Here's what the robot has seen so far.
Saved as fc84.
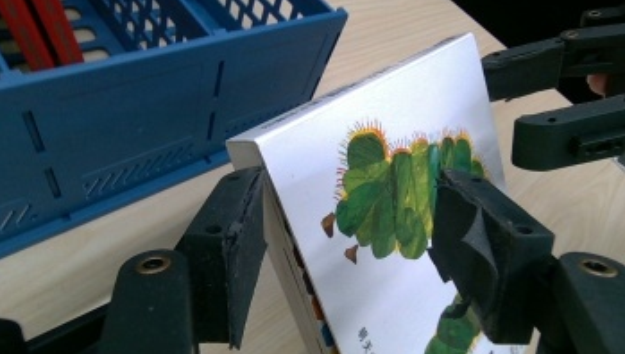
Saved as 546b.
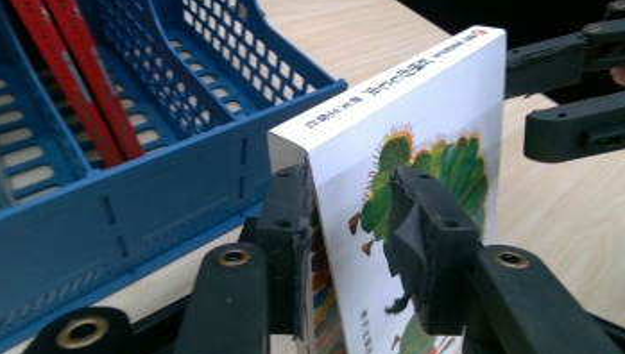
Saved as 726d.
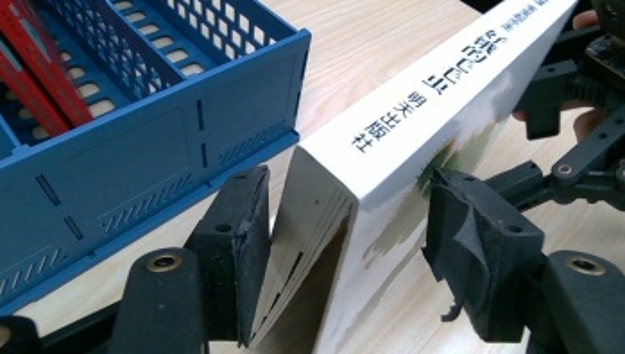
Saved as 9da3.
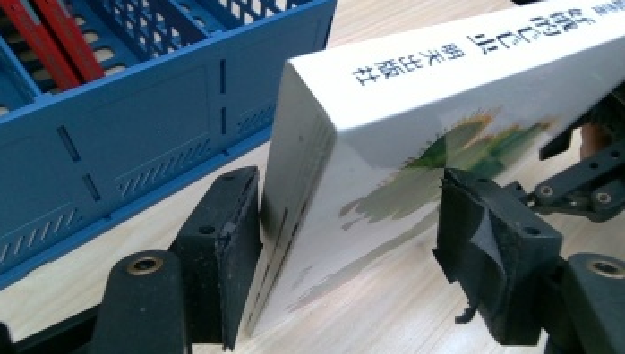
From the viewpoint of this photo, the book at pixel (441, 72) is 7.7 cm away.
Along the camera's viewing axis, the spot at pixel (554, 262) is 7.1 cm out.
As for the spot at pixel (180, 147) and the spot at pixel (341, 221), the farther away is the spot at pixel (180, 147).
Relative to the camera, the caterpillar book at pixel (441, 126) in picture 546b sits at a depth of 15.2 cm.
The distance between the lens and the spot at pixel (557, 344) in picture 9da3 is 6.7 cm.
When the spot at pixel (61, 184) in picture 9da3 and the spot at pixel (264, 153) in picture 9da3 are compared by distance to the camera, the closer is the spot at pixel (61, 184) in picture 9da3.
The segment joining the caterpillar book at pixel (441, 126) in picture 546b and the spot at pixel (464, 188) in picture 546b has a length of 4.3 cm.
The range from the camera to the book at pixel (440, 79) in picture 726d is 10.8 cm.
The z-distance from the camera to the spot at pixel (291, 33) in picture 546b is 48.7 cm.
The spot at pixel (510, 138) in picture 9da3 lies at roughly 14.6 cm from the camera.
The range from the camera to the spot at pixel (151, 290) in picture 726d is 6.4 cm.
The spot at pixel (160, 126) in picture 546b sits 33.6 cm from the camera.
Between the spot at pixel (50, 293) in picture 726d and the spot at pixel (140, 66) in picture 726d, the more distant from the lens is the spot at pixel (140, 66) in picture 726d.
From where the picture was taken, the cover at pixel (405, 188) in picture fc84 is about 13.8 cm away.
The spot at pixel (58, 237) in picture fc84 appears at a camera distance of 19.7 cm.
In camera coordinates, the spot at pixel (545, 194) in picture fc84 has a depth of 34.0 cm.
